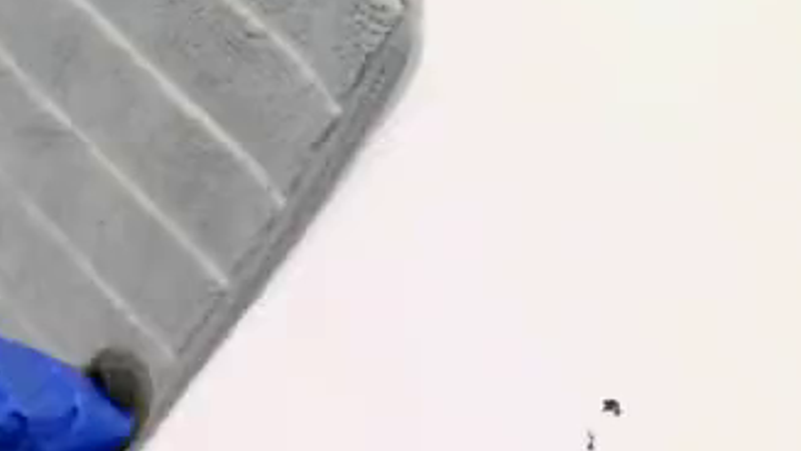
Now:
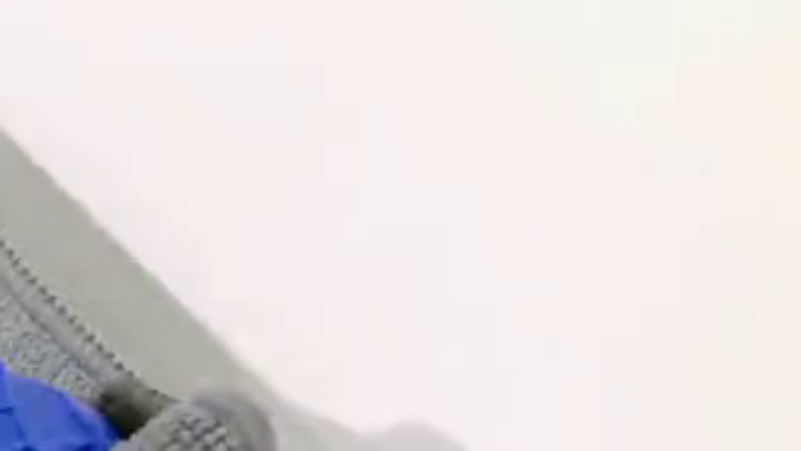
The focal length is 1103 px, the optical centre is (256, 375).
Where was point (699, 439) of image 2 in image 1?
[607, 213]
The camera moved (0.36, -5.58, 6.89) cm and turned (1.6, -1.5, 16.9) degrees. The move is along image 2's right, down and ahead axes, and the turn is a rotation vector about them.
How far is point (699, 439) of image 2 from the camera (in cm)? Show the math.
Same point in image 1: (607, 213)
Lens distortion: small
With the camera's turn undone = (607, 213) rotated by (-1.6, 1.5, -16.9) degrees = (579, 143)
Disparity in y = 143 - 439 = -296 px
Pixels from centre = 143 - 375 = -232 px
Depth = (focal length · move down - pixels from centre · move ahead) / disparity = (1103 · (-5.58) - (-232) · 6.89) / (-296) = (-6154.74 - (-1598.48)) / (-296) = -4556.26 / (-296) = 15.4 cm
